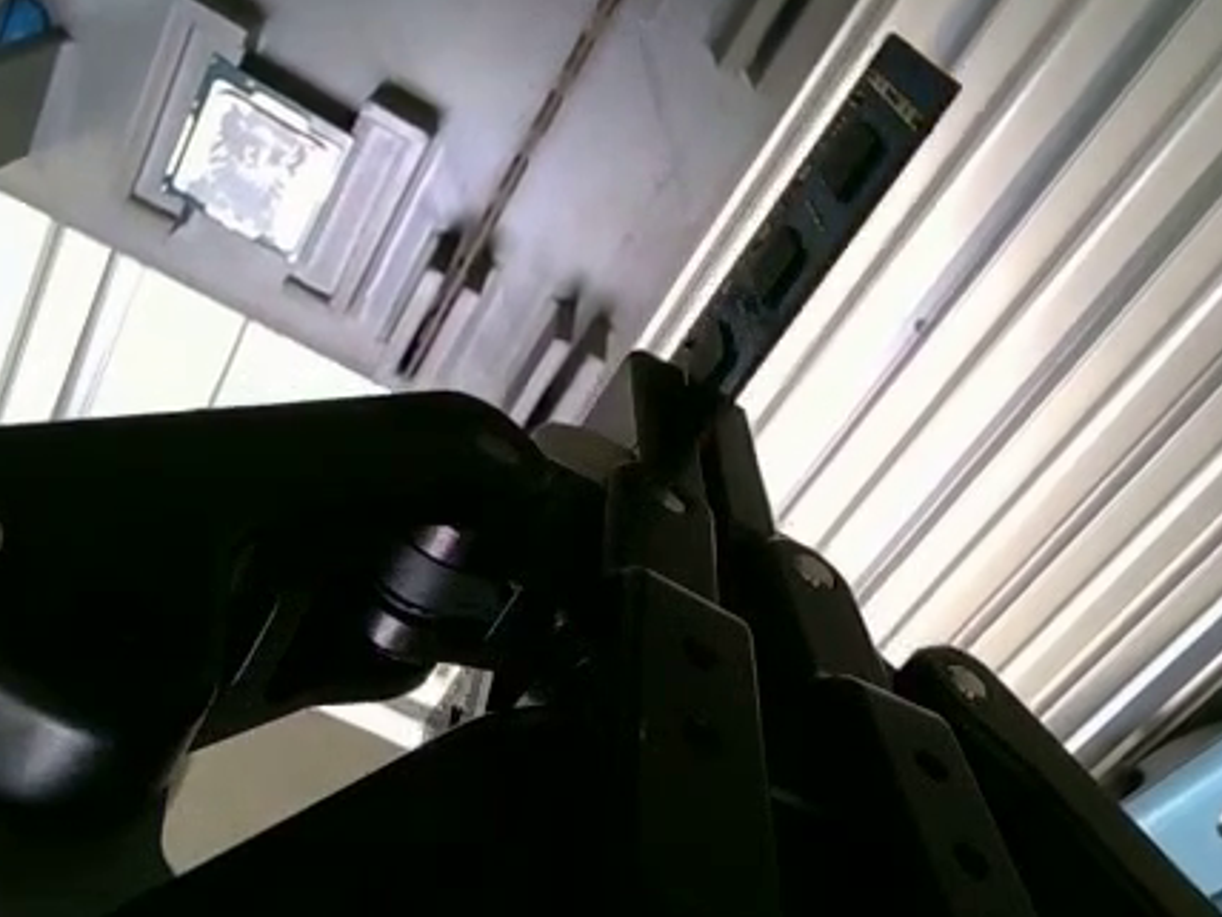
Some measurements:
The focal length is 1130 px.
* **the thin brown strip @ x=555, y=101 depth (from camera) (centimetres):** 27.7
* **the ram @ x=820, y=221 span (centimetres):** 4.8
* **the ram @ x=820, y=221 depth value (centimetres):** 13.7
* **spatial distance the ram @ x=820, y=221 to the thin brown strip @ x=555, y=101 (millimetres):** 157
